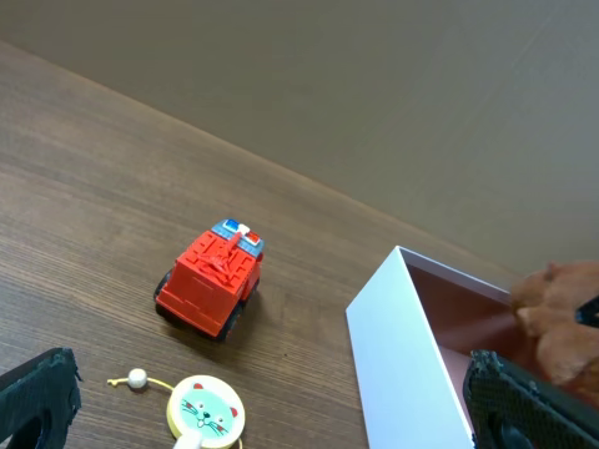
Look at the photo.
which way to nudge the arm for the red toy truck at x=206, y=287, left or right left
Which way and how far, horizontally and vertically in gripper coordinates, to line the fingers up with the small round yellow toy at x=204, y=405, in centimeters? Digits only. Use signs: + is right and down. (-4.3, 14.4)
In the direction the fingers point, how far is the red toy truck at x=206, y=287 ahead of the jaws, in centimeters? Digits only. 15.3
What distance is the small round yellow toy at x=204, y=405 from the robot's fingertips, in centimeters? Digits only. 18.6
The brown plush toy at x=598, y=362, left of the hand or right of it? right
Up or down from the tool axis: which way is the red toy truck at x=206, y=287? down
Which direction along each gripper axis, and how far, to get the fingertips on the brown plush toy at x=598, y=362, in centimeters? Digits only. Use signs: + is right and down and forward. (23.9, 14.8, 15.0)
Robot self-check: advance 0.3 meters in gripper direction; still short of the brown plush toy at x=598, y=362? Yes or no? no
